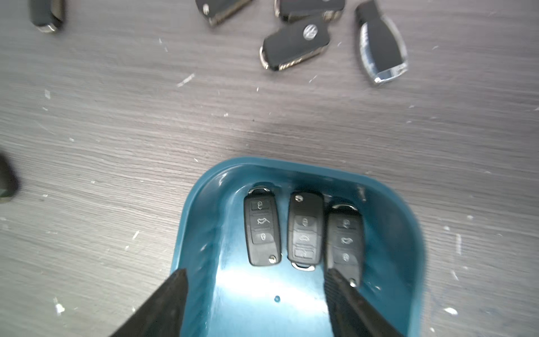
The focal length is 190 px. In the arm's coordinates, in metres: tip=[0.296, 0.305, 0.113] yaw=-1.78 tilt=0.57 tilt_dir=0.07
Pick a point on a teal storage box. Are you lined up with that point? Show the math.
Teal storage box: at (203, 234)
Spot straight below the gripper: (277, 237)
Offset right in the image ≈ -0.064 m
Offset up in the image ≈ 0.002 m
Image right, in the arm's axes = (cos(yaw), sin(yaw)) = (cos(-1.78), sin(-1.78)) = (-0.208, -0.978)
Image up, in the arm's axes = (-sin(yaw), cos(yaw)) = (0.978, -0.208)
Move = offset right × image right + offset up × image up = -0.064 × (-0.208, -0.978) + 0.002 × (0.978, -0.208) = (0.015, 0.062) m
Target = tip + move = (0.296, 0.305) + (0.015, 0.062) = (0.311, 0.367) m
Length of the move = √(0.015² + 0.062²) = 0.064 m
Lined up (within 0.02 m)? 0.064 ≥ 0.02, so no
